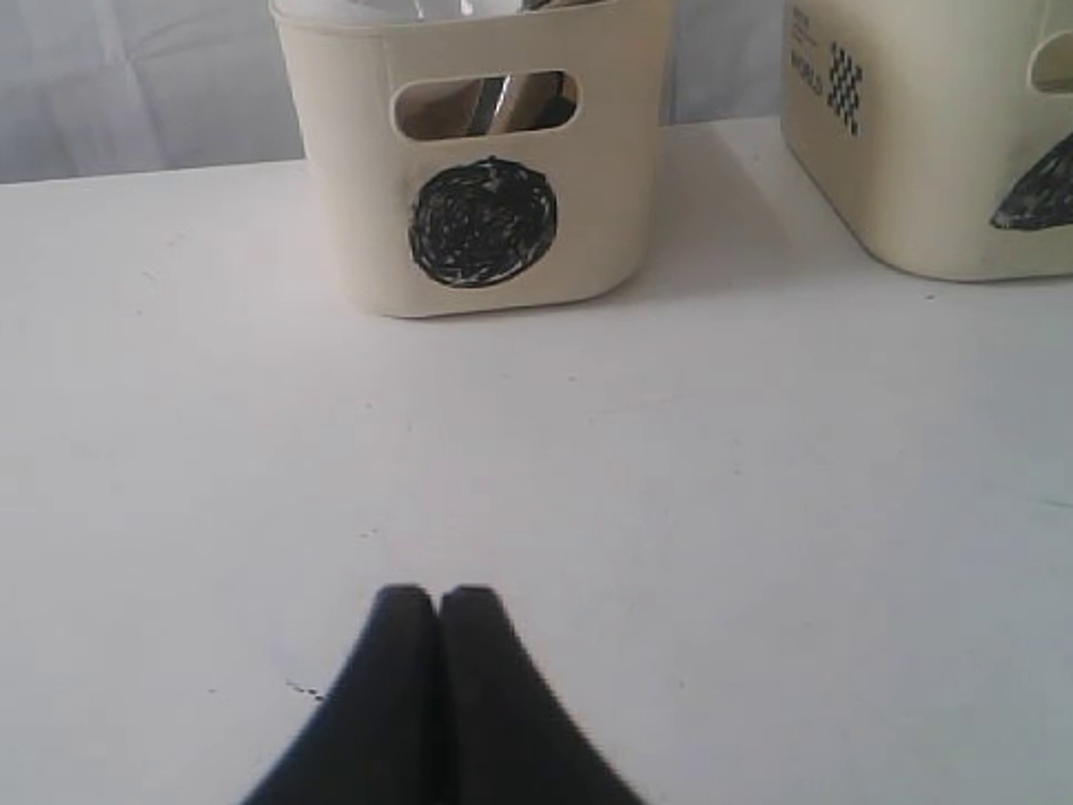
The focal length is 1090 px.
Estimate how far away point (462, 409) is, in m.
0.50
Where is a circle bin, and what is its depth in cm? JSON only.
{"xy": [522, 218], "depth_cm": 53.3}
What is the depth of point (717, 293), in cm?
56.8
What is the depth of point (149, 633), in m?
0.39
